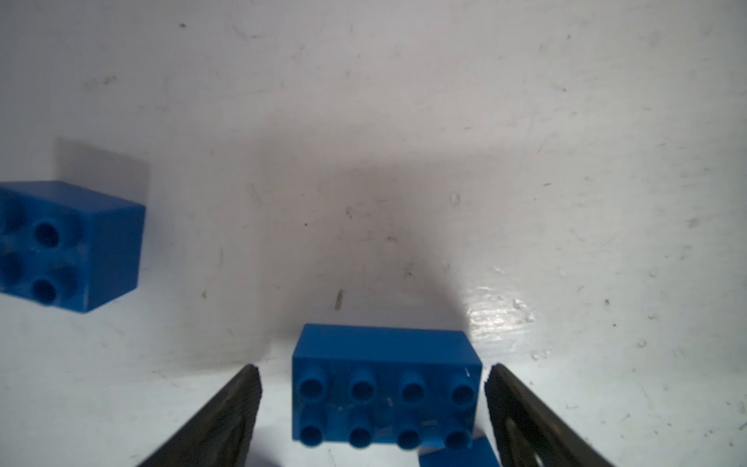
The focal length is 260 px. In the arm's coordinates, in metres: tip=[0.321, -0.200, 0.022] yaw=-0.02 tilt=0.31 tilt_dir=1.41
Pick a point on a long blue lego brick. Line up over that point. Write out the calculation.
Long blue lego brick: at (385, 388)
Going straight down, the gripper lands at: (372, 376)
Error right in the picture ≈ 0.004 m
Error up in the picture ≈ 0.002 m
Picture right, in the arm's axes = (cos(yaw), sin(yaw)) = (cos(-0.02), sin(-0.02)) = (1.000, -0.020)
Picture up, in the arm's axes = (-sin(yaw), cos(yaw)) = (0.020, 1.000)
Move = error right × picture right + error up × picture up = 0.004 × (1.000, -0.020) + 0.002 × (0.020, 1.000) = (0.004, 0.002) m
Goal = tip + move = (0.321, -0.200) + (0.004, 0.002) = (0.325, -0.198) m
Length of the move = √(0.004² + 0.002²) = 0.004 m
Lined up before the move (within 0.02 m)? 0.004 < 0.02, so yes
